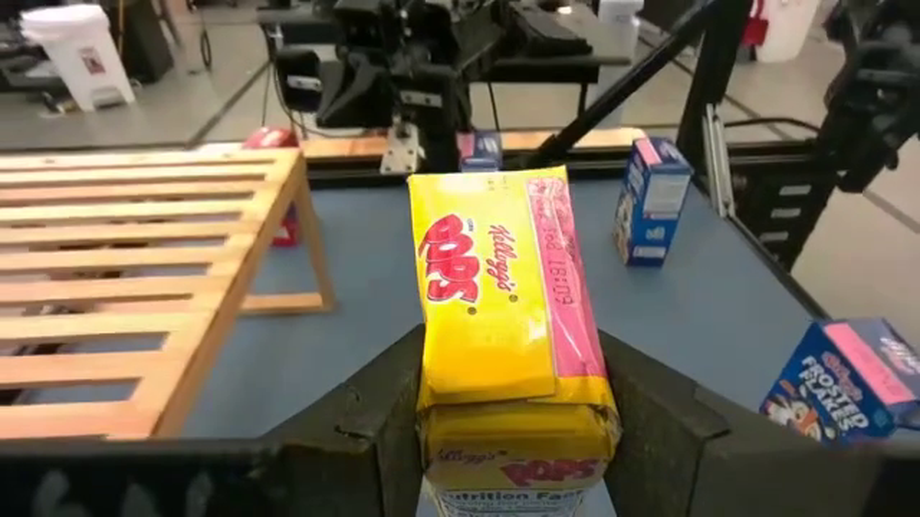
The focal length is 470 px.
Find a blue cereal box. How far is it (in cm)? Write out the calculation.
Pixel: (650, 206)
Edges: (635, 265), (667, 140)
Apparent span = √((667 - 635)² + (265 - 140)²) = 129 px
Physical span ≈ 13.4 cm
Distance from the camera = focal length · physical span / apparent span = 470 · 13.4 / 129 = 48.8 cm
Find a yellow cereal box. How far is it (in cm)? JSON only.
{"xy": [519, 422], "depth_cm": 7.8}
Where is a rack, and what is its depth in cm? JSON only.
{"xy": [120, 220], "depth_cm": 30.0}
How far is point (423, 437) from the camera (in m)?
0.081
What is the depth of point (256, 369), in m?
0.406
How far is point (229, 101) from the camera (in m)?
3.365
